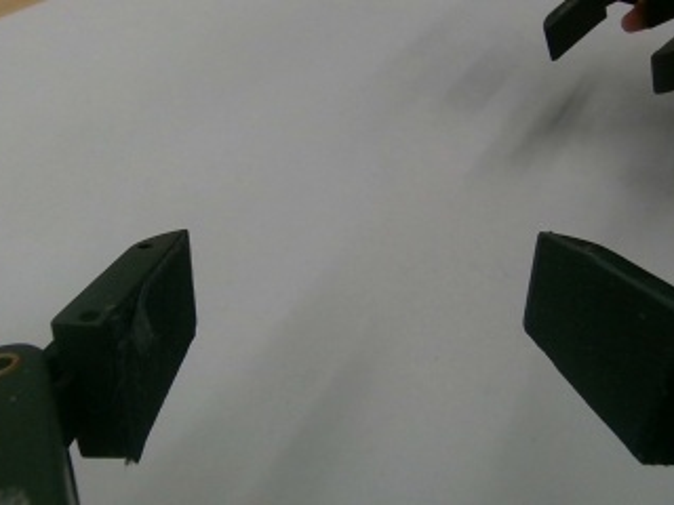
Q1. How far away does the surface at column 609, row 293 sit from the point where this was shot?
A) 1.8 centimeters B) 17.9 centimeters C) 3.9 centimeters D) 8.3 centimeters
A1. D

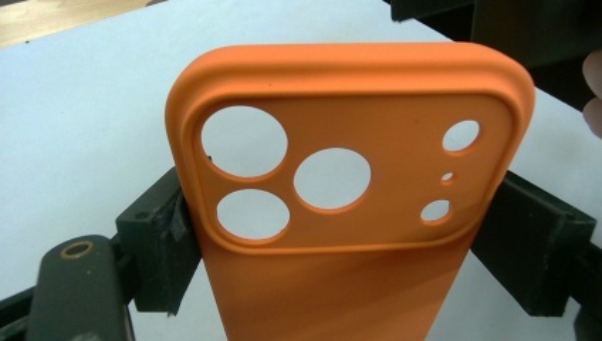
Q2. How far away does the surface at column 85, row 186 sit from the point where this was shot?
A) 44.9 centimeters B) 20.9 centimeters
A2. B

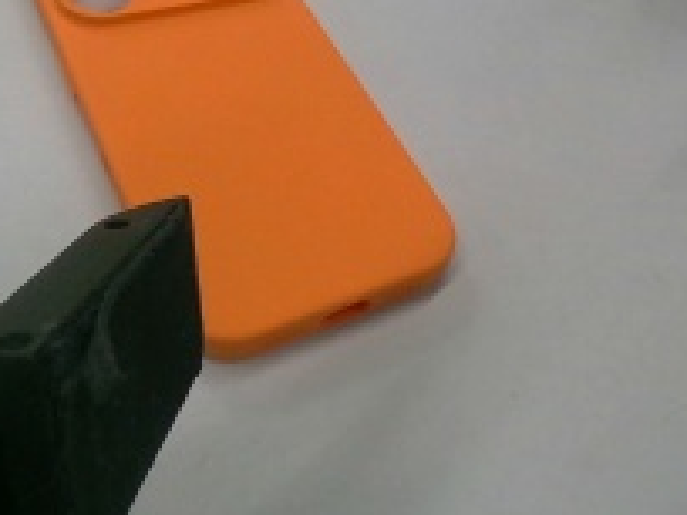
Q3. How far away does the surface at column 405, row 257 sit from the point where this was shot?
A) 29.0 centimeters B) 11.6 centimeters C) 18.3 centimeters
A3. C

